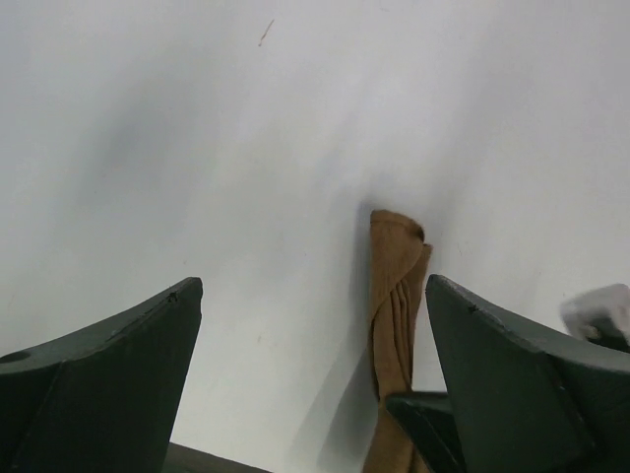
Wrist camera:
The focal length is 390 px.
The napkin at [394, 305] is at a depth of 30.9 cm.
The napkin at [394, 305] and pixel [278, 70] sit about 20.8 cm from each other.
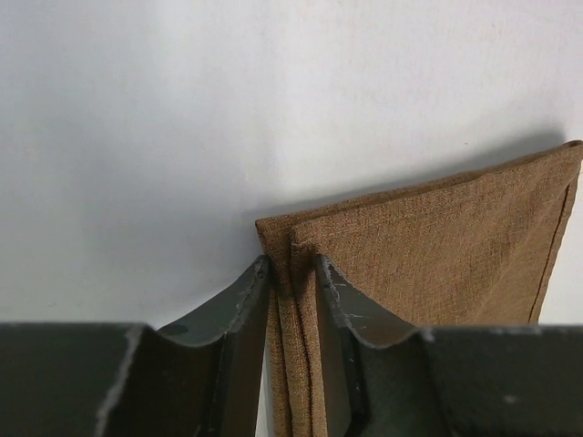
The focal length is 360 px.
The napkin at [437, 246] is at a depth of 18.6 cm.
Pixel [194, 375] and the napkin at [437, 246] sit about 16.3 cm from each other.
